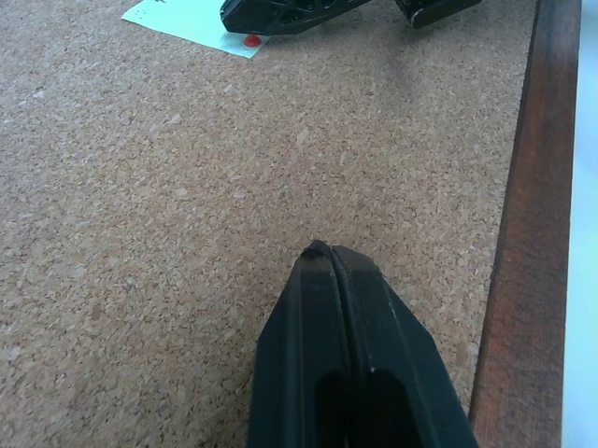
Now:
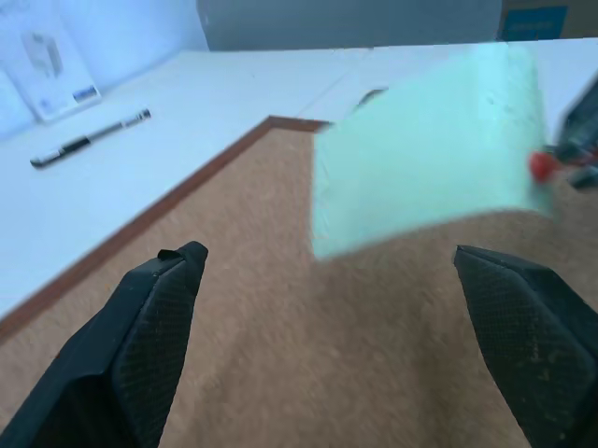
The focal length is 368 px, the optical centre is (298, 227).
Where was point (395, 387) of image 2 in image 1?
[253, 228]
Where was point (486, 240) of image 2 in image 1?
[382, 60]
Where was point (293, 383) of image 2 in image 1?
[122, 232]
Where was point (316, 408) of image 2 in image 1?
[149, 259]
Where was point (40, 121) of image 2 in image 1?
out of view
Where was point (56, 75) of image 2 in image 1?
out of view
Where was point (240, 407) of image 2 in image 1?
[45, 267]
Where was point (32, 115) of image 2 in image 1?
out of view
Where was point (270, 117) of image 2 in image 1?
out of view
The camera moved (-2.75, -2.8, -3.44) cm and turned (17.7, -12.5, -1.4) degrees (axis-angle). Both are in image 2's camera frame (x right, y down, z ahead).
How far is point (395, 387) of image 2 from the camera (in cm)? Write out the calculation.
Match in image 1: (253, 228)
Lens distortion: small
Corrected for the turn = (253, 228) rotated by (-17.7, 12.5, 1.4) degrees = (333, 346)
Disparity in x = 333 − 395 = -62 px
Pixels from centre = 333 − 298 = 35 px
Depth = (focal length × move right − pixels from centre × move ahead) / disparity = (368 × (-2.75) − 35 × (-3.44)) / (-62) = (-1012 − (-120.4)) / (-62) = -891.6 / (-62) = 14.4 cm
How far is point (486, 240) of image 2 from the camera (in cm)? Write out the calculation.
Match in image 1: (382, 60)
Lens distortion: small
Corrected for the turn = (382, 60) rotated by (-17.7, 12.5, 1.4) degrees = (464, 180)
Disparity in y = 180 − 240 = -60 px
Pixels from centre = 180 − 227 = -47 px
Depth = (focal length × move down − pixels from centre × move ahead) / disparity = (368 × (-2.8) − (-47) × (-3.44)) / (-60) = (-1030.4 − 161.68) / (-60) = -1192.08 / (-60) = 19.9 cm
